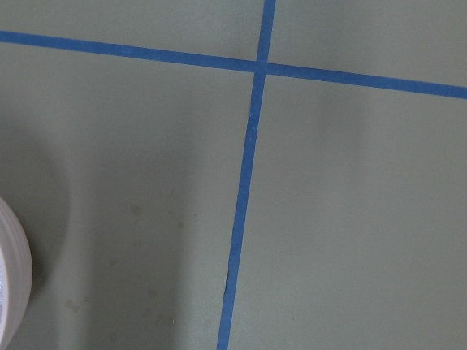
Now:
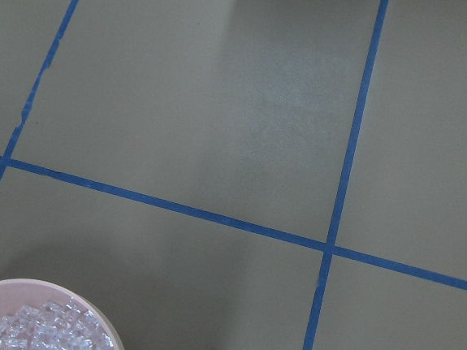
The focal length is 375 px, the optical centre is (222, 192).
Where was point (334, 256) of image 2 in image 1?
[267, 76]
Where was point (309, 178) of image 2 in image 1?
out of view
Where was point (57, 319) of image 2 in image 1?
out of view
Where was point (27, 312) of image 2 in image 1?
out of view
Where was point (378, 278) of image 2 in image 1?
[323, 96]
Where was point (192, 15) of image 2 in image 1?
out of view
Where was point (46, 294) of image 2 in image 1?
out of view
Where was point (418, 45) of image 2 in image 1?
out of view
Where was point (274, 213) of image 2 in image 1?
[187, 32]
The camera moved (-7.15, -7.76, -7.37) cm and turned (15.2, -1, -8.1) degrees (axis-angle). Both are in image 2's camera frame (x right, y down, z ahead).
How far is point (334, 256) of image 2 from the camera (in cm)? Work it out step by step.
Match in image 1: (267, 76)
Lens distortion: small
Without the rotation = (267, 76) rotated by (-15.2, 1, 8.1) degrees = (280, 186)
Parallax in y = 186 − 256 = -70 px
Pixels from centre = 186 − 192 = -6 px
Depth = (focal length × move down − pixels from centre × move ahead) ÷ parallax = (375 × (-7.76) − (-6) × (-7.37)) ÷ (-70) = (-2910 − 44.22) ÷ (-70) = -2954.22 ÷ (-70) = 42.2 cm
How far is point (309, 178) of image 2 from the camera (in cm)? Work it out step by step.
Match in image 1: out of view, so can't triangulate
Depth by eye ≈ 44.5 cm
